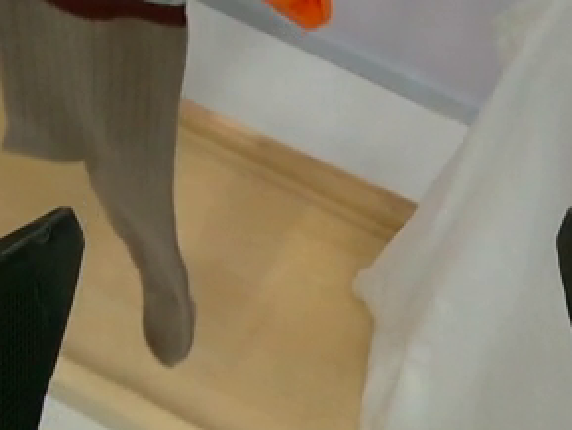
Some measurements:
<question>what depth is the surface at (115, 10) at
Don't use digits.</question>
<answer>Twenty-eight centimetres</answer>
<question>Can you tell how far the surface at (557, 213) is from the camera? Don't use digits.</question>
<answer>Thirty-seven centimetres</answer>
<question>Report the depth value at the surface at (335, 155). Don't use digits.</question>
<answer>Sixty-nine centimetres</answer>
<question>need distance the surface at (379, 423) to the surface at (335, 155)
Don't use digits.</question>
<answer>Twenty-four centimetres</answer>
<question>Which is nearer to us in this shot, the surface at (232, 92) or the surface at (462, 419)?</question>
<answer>The surface at (462, 419)</answer>
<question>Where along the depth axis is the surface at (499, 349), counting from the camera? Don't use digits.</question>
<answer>Forty-three centimetres</answer>
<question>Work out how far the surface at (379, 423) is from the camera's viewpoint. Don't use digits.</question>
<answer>Fifty-three centimetres</answer>
